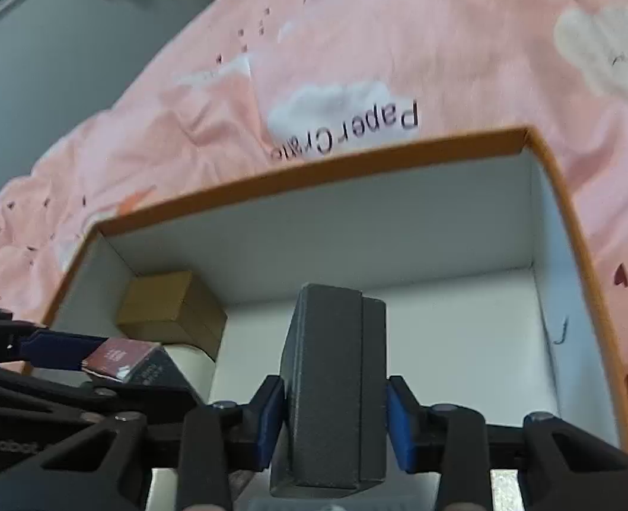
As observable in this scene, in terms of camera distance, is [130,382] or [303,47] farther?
[303,47]

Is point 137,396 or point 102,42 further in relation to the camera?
point 102,42

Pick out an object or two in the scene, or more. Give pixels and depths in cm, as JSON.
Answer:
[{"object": "box floor", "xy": [461, 309], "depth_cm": 28.2}, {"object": "dark blue-grey box", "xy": [329, 385], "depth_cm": 13.2}]

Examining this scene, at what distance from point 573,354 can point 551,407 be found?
0.179 feet

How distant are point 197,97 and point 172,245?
0.263 m

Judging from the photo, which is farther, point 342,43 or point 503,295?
point 342,43

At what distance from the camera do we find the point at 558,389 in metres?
0.211

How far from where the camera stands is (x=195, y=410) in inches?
3.63

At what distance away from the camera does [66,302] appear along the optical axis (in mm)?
267

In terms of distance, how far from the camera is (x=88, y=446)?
7.3cm

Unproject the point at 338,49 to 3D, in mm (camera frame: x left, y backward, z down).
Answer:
(-22, -411, -204)

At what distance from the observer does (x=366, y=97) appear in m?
0.368

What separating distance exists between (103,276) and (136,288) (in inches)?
1.13

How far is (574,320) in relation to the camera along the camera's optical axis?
0.568ft

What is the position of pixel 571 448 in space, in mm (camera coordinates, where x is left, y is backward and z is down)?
(-49, -70, 37)

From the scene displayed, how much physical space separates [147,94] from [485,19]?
567 millimetres

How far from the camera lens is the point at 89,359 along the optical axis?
18.8cm

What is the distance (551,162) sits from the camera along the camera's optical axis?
185mm
